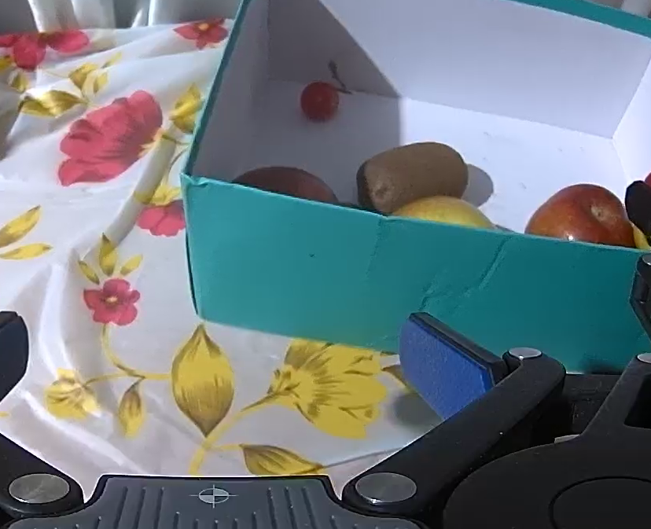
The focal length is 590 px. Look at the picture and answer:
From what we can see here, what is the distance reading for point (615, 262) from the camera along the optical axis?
22.2cm

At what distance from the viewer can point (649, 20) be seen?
33.5 cm

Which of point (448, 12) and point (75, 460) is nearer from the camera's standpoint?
point (75, 460)

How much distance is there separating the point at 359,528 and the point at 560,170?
38.4cm

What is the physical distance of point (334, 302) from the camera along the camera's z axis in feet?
0.873

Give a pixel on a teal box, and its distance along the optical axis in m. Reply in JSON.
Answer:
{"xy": [336, 286], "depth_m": 0.255}

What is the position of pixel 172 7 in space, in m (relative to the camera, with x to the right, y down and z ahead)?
(-0.116, -0.201, 0.418)

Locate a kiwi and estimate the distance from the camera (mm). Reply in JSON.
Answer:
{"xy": [411, 172], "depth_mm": 327}

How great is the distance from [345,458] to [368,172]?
157 mm

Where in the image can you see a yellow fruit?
[443,211]

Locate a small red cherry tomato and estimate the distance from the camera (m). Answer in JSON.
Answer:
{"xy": [321, 101], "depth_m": 0.383}

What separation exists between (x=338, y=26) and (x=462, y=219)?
171 mm

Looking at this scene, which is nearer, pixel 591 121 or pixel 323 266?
pixel 323 266

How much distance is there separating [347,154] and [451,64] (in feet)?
0.330

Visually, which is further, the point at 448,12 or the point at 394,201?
the point at 448,12

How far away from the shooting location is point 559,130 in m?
0.419

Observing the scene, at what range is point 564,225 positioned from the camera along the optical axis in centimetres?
30.0

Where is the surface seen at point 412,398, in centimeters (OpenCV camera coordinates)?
(4.5, 6.8, 29.2)

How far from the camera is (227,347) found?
295 mm

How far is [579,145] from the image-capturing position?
0.413 meters

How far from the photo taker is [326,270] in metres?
0.246
